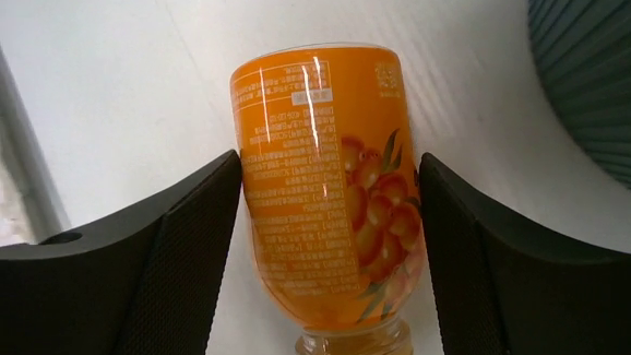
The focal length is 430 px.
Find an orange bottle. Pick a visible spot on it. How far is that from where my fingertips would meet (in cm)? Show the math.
Where the fingertips would meet: pixel (330, 163), depth ≈ 14.9 cm
Orange bottle: pixel (332, 197), depth ≈ 12.0 cm
Ahead = object depth - fingertip depth = 12.0 - 14.9 = -2.9 cm
Right of the fingertips ≈ 0.2 cm
Down from the fingertips ≈ 0.6 cm
Total distance = √(ahead² + right² + down²) = √((-2.9)² + 0.2² + 0.6²) = 3.0 cm
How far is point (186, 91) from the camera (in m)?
0.20
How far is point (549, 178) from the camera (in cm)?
16.9
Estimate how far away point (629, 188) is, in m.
0.16
